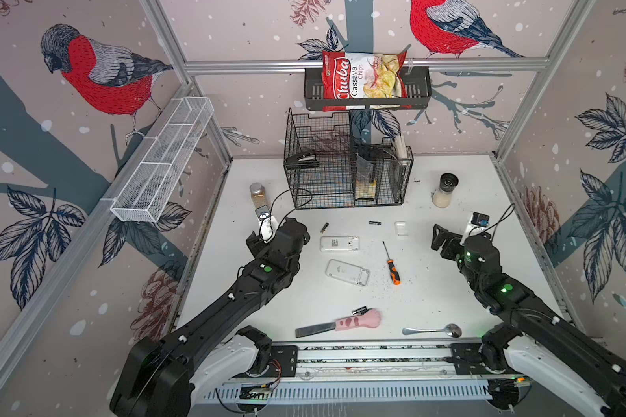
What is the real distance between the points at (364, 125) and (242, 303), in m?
0.833
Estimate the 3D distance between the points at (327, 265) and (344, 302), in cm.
12.4
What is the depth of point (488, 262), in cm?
59.1
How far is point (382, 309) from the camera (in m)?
0.834
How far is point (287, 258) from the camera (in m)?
0.618
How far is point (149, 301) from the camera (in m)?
0.804
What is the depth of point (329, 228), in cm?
100.7
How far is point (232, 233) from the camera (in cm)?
100.2
